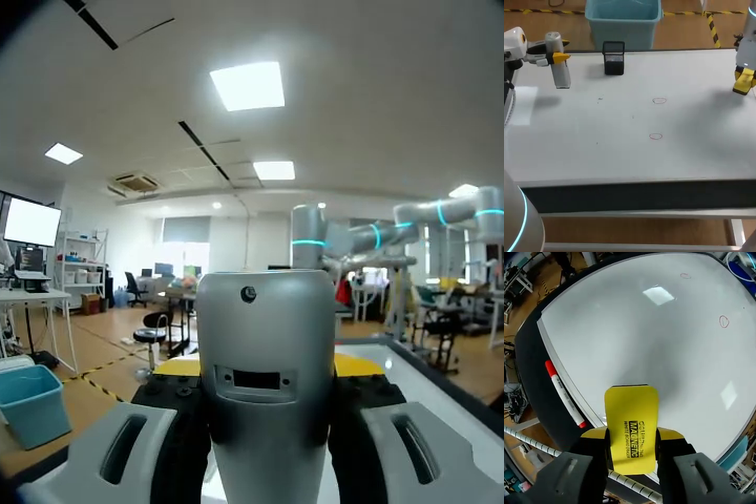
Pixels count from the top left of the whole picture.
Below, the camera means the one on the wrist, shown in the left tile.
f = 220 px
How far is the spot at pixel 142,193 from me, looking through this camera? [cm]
About 450.1 centimetres from the camera.

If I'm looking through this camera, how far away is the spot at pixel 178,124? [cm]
Roughly 218.1 centimetres.

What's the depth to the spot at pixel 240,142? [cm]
Looks like 262.4 centimetres.

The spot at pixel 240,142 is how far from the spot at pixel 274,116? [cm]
I'd say 67.1 centimetres.

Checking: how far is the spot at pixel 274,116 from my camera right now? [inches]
I'd say 81.5 inches.

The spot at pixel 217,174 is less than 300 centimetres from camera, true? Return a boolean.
false

